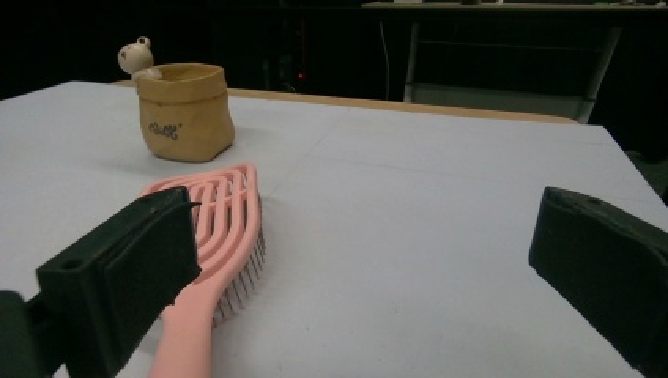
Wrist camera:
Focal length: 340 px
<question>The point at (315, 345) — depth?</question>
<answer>159 millimetres</answer>
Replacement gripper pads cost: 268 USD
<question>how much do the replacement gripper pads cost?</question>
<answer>268 USD</answer>
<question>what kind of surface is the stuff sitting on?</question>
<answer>It's all on a flat white tabletop.</answer>
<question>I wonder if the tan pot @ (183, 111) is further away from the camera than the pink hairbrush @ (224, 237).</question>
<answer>yes</answer>
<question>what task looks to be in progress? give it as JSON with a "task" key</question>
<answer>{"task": "reaching toward a pink hairbrush with an open gripper"}</answer>
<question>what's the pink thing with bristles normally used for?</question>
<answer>It's normally used for brushing and detangling hair.</answer>
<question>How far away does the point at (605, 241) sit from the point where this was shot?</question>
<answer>68 millimetres</answer>
